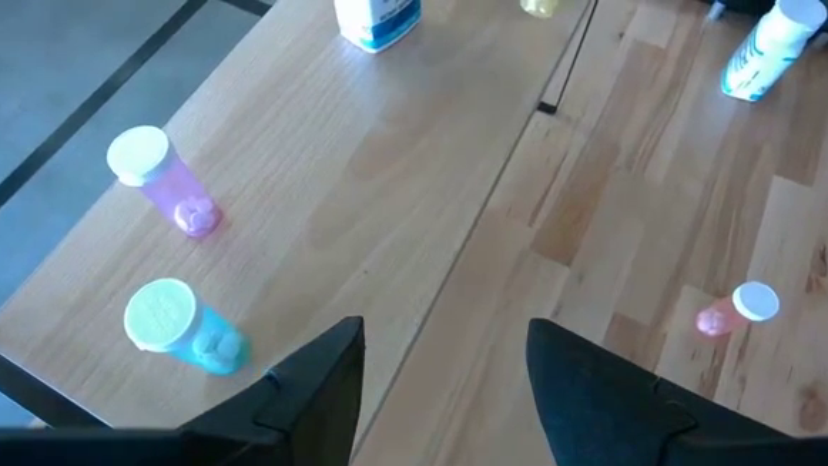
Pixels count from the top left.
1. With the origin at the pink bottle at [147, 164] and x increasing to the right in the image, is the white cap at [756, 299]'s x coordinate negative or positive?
positive
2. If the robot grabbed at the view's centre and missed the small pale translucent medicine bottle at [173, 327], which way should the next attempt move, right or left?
left
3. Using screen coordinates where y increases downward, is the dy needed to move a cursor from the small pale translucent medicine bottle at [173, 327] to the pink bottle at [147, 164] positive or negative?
negative
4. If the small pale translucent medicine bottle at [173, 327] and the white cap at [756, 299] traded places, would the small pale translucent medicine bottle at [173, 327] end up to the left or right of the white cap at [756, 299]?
right
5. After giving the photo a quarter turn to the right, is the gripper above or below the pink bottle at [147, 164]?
below
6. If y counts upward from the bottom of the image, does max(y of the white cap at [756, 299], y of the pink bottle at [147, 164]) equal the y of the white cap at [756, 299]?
no
